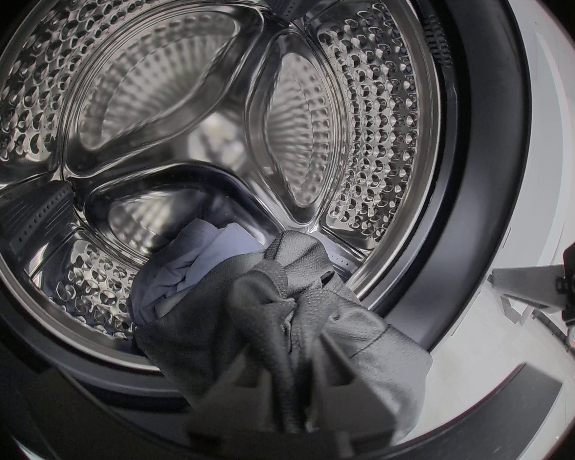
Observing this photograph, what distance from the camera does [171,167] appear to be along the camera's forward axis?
0.203m

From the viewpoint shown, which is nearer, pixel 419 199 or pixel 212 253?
pixel 419 199

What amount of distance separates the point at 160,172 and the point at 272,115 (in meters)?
0.190

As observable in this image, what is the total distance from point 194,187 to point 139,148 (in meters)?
0.101

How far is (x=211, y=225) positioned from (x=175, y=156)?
11.2cm

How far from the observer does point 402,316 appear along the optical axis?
0.363 feet

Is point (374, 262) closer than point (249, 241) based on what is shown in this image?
Yes

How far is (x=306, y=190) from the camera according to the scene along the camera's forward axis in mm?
349

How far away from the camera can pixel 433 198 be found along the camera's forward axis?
116mm

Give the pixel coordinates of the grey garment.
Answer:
[352, 335]

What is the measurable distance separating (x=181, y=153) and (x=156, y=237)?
0.147m

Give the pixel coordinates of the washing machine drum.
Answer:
(170, 80)

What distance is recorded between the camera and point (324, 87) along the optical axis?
0.273m

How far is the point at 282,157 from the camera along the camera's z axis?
28.5 centimetres

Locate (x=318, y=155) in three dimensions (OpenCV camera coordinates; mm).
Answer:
(66, -158, 339)

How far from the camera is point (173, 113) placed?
0.173 m

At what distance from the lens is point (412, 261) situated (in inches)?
4.91

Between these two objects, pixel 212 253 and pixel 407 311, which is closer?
pixel 407 311

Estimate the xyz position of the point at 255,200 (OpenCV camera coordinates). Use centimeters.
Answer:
(-5.5, -5.0, 28.9)
